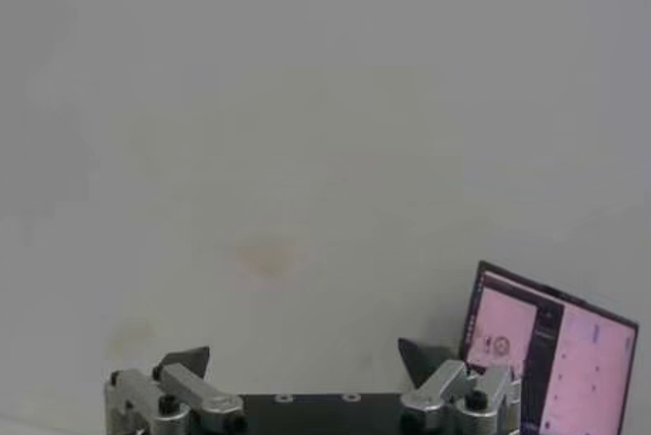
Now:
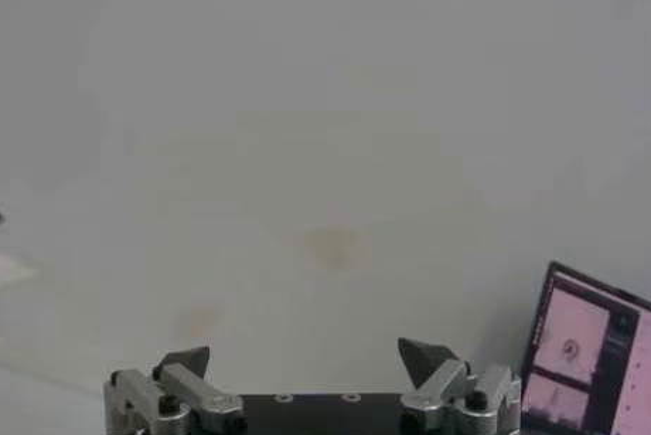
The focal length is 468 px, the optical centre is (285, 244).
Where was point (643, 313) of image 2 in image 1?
[567, 307]
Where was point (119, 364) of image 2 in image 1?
[51, 386]
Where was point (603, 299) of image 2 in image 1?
[530, 295]
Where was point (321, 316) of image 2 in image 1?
[261, 325]
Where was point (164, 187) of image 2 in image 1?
[93, 201]
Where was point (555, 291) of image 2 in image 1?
[485, 290]
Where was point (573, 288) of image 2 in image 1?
[502, 286]
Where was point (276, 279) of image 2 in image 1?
[213, 290]
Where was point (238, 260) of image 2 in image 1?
[173, 272]
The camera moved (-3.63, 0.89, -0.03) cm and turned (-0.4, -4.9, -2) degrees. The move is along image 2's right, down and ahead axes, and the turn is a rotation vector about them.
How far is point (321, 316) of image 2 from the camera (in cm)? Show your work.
In image 1: (261, 325)
Lens distortion: small
With the camera's turn undone = (261, 325) rotated by (0.4, 4.9, 2) degrees = (298, 321)
Shift in x = 298 - 321 = -23 px
Pixels from centre = 298 - 285 = 13 px
Depth = (focal length × move right - pixels from centre × move ahead) / shift = (468 × (-3.63) - 13 × (-0.03)) / (-23) = (-1698.84 - (-0.39)) / (-23) = -1698.45 / (-23) = 73.8 cm
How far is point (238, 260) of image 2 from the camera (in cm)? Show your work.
In image 1: (173, 272)
Lens distortion: small
With the camera's turn undone = (173, 272) rotated by (0.4, 4.9, 2) degrees = (214, 265)
Shift in x = 214 - 238 = -24 px
Pixels from centre = 214 - 285 = -71 px
Depth = (focal length × move right - pixels from centre × move ahead) / shift = (468 × (-3.63) - (-71) × (-0.03)) / (-24) = (-1698.84 - 2.13) / (-24) = -1700.97 / (-24) = 70.9 cm
